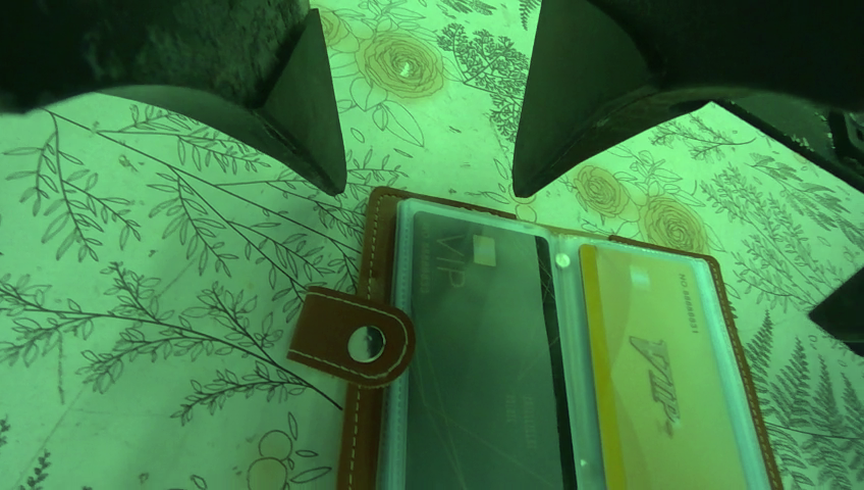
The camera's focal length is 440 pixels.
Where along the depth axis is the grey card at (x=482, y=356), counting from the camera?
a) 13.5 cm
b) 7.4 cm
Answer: a
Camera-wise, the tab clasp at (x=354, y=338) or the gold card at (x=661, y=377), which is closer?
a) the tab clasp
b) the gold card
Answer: a
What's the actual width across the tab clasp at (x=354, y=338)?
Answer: 2.0 cm.
